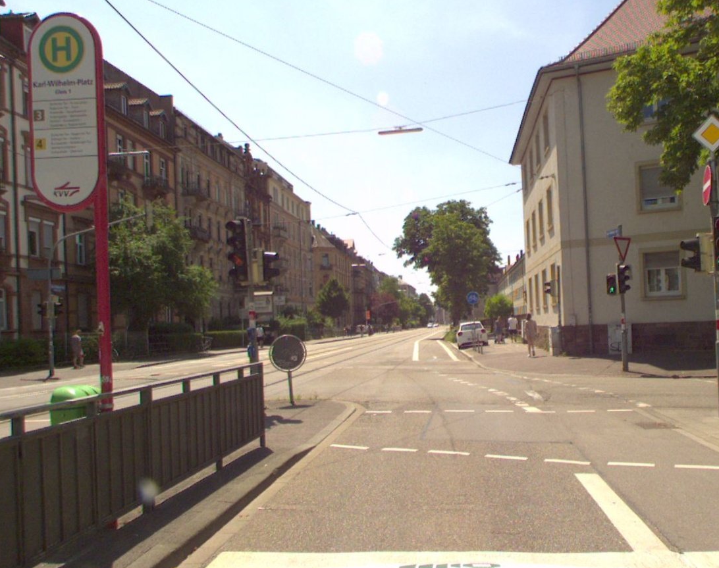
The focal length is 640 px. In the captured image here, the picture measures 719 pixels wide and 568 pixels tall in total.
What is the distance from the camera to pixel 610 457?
682 centimetres

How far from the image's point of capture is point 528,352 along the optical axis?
2587cm

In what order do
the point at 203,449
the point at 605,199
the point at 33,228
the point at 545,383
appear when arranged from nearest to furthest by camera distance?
the point at 203,449 < the point at 545,383 < the point at 605,199 < the point at 33,228

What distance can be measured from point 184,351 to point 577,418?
115ft

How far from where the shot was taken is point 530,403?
11.6m

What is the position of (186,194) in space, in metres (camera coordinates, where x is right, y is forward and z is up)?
(-13.56, 54.42, 7.03)

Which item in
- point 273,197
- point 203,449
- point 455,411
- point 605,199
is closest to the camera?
point 203,449

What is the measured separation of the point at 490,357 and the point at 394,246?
119 feet

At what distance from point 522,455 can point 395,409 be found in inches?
170

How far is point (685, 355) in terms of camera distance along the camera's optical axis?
19150 mm

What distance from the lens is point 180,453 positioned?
222 inches

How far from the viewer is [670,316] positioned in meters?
20.6

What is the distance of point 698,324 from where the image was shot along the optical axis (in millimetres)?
20015

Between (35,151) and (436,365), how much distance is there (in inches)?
765

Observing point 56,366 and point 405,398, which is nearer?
point 405,398

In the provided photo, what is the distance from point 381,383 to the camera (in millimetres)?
16251

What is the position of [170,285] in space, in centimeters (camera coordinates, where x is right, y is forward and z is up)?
(-1067, 3891, -19)

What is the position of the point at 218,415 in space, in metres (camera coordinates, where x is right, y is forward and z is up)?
(-1.34, 6.45, -1.29)

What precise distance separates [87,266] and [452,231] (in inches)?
1033

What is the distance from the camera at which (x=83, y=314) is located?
4070 centimetres

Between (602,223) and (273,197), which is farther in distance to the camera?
(273,197)

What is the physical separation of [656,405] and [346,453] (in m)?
6.17

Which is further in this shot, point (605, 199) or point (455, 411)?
point (605, 199)
